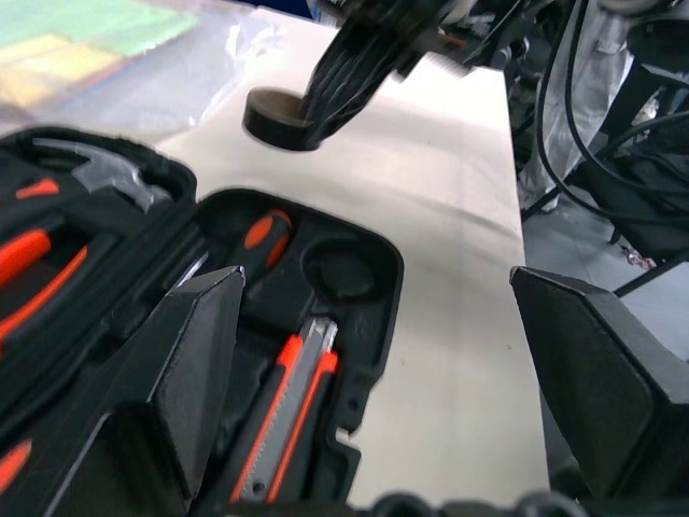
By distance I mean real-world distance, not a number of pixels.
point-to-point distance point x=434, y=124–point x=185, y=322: 17 inches
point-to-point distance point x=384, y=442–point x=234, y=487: 3 inches
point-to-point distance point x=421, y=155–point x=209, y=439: 15 inches
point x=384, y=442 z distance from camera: 8 inches
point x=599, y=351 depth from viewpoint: 3 inches
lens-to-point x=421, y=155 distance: 16 inches
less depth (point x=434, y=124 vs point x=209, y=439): point x=209, y=439
